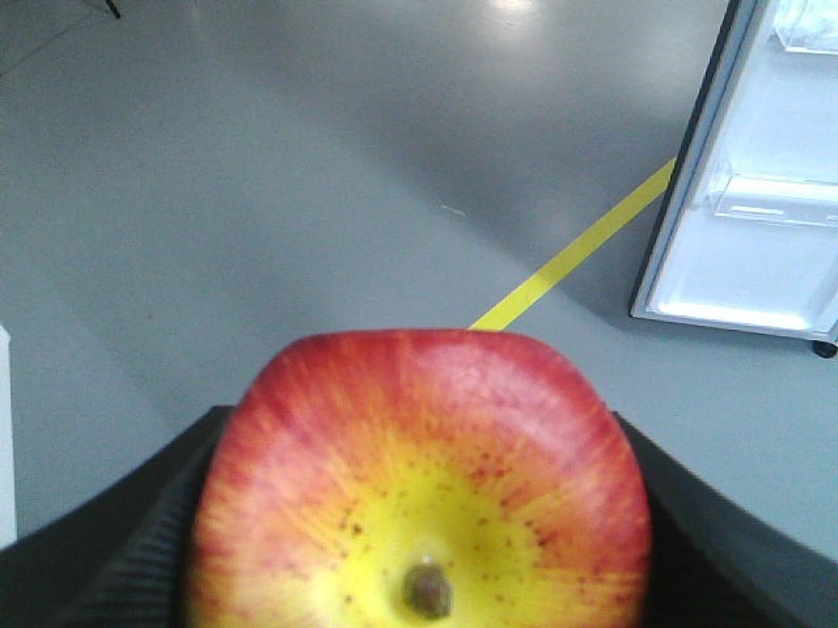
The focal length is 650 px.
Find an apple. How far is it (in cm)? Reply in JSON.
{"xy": [409, 478], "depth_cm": 8.7}
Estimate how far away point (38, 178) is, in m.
1.766
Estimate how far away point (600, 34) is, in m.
2.114
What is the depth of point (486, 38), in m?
2.137
